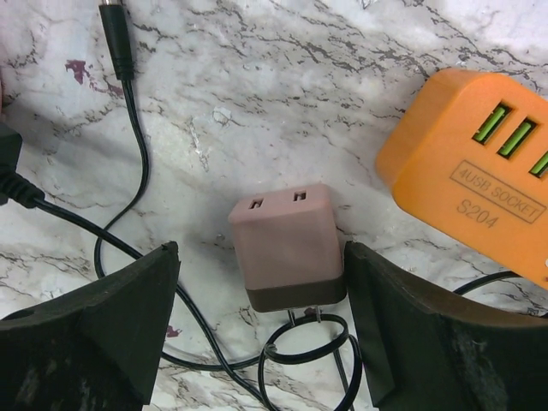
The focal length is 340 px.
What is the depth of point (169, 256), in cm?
13.4
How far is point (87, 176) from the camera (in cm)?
15.4
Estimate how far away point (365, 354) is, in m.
0.120
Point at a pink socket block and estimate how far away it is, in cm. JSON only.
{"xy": [284, 230], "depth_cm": 12.5}
